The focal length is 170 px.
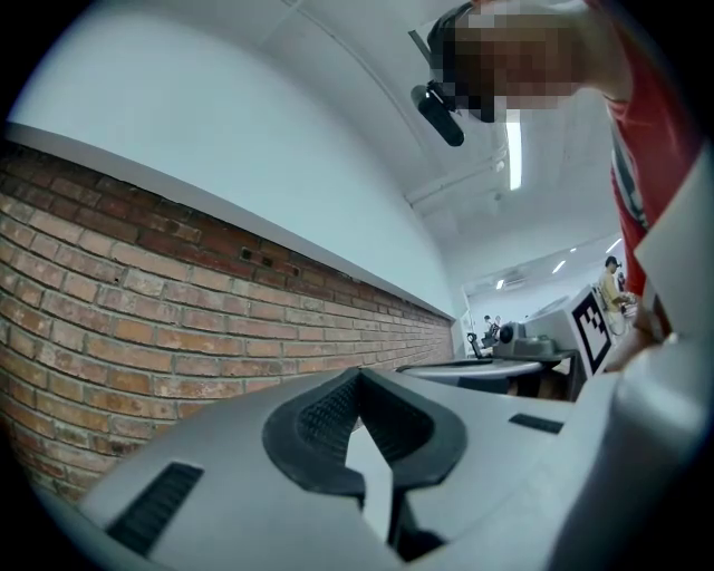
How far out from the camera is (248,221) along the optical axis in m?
0.43

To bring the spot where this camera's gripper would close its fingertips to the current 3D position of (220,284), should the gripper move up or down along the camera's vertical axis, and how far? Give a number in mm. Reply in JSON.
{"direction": "up", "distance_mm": 56}

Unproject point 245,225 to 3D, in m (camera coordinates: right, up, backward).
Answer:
(-0.339, 0.185, -0.450)

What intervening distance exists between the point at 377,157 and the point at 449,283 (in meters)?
2.49

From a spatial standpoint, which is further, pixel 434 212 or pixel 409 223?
pixel 434 212

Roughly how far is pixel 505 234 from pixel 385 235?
3.10 meters

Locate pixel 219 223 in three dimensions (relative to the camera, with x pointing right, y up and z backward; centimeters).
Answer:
(-44.3, 20.2, -43.9)

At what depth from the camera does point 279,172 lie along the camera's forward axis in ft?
1.68

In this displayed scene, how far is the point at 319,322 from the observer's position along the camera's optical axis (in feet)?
2.18

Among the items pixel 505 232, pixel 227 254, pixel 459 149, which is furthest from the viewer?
pixel 505 232

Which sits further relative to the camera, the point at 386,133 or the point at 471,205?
the point at 471,205

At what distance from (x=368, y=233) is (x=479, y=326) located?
505.8 cm

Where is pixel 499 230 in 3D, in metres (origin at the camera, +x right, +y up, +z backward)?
(2.783, 1.083, -2.617)

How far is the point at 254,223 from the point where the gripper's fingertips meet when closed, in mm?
517

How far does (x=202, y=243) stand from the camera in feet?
1.28

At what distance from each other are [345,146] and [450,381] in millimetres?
1448

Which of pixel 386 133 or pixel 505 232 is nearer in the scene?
pixel 386 133

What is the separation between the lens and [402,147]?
1.66 meters

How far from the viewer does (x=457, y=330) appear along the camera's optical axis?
271.5cm

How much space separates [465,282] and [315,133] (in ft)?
10.58

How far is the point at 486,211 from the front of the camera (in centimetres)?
262.3

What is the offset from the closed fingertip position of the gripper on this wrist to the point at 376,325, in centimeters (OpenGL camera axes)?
(11.1, -17.8, -86.1)

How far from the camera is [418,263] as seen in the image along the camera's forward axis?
1558 mm

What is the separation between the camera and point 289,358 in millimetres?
522

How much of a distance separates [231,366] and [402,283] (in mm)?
983

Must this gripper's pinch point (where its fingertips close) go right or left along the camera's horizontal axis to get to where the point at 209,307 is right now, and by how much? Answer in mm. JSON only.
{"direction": "left", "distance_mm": 412}

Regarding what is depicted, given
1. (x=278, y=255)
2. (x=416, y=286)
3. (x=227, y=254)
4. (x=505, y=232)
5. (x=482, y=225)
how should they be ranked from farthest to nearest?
(x=482, y=225), (x=505, y=232), (x=416, y=286), (x=278, y=255), (x=227, y=254)
